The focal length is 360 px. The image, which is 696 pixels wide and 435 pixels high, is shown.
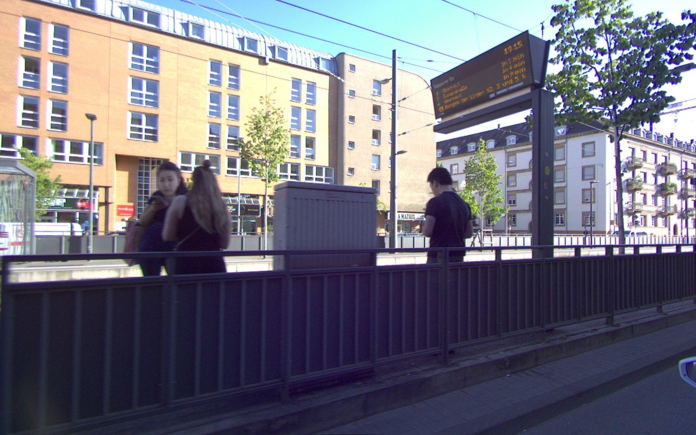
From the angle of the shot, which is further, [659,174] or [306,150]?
[659,174]

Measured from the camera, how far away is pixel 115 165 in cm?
2954

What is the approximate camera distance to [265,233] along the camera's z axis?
2.60 meters

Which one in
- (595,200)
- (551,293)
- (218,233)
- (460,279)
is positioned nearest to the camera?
(218,233)

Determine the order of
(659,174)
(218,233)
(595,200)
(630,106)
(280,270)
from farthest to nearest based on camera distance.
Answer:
(659,174)
(595,200)
(280,270)
(630,106)
(218,233)

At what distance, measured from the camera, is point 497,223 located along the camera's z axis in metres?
60.9

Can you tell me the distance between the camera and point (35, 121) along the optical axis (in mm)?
27742

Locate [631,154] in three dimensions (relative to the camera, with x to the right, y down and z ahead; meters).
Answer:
(41.94, -9.33, 53.25)

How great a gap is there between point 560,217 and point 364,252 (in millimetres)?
59312

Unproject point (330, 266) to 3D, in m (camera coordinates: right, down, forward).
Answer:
(-0.14, 0.32, 2.51)

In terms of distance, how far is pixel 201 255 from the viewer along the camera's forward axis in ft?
6.97

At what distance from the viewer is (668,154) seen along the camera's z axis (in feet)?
196

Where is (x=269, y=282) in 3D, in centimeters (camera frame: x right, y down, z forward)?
(-216, 158, 948)

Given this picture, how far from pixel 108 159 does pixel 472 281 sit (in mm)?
32538

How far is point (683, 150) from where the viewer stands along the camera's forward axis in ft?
205

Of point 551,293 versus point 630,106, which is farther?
point 630,106

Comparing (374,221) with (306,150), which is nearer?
(374,221)

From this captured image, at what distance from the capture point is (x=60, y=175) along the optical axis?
22.2m

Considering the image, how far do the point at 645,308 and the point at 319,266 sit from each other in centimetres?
529

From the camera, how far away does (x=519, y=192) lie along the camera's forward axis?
191 ft

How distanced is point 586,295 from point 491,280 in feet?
5.69

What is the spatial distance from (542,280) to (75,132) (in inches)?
1323

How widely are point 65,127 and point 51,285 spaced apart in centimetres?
2526
